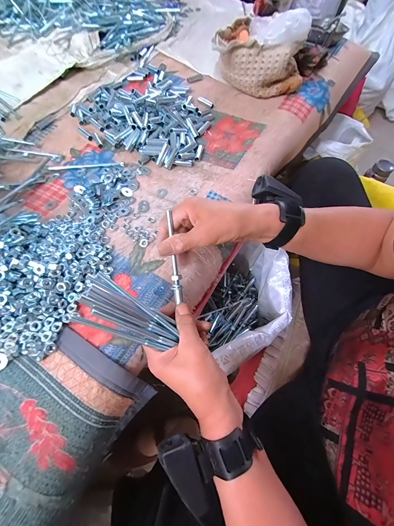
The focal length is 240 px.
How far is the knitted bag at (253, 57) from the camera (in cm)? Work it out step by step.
Edge pixels: (212, 38), (306, 38)
Actual size ≈ 21.9 cm
Apparent size = 306 - 212 = 94 px
Depth = focal length · actual size / apparent size = 240 · 21.9 / 94 = 55.9 cm
